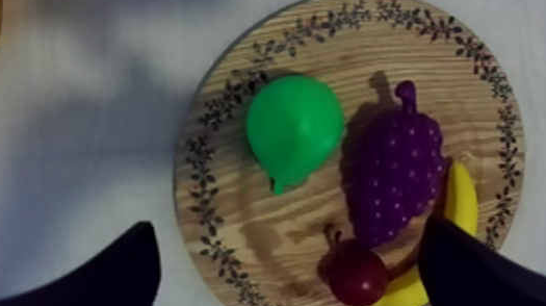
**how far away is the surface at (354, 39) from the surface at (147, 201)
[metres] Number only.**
0.219

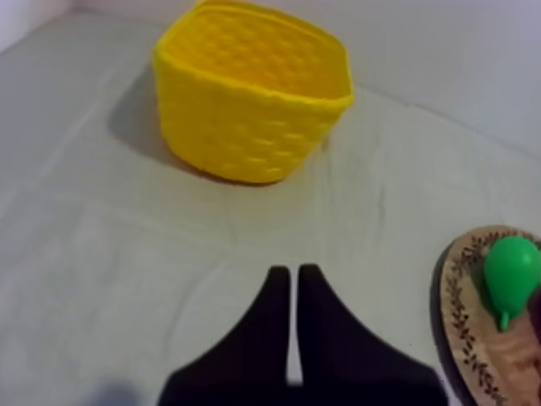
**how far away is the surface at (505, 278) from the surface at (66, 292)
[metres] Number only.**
0.406

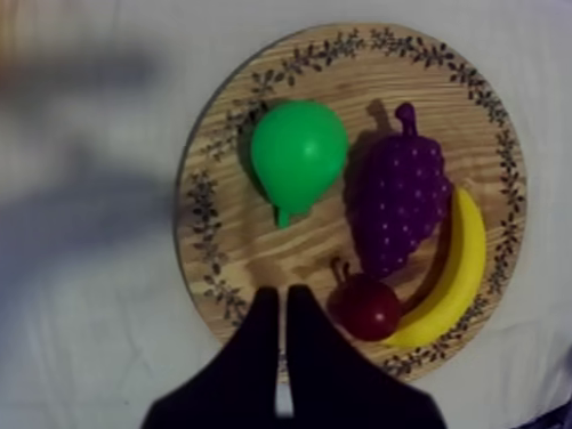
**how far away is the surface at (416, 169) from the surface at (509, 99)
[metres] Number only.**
0.169

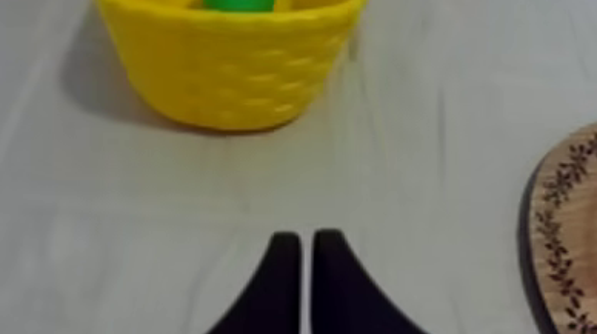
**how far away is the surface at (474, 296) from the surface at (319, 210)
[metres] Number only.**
0.127

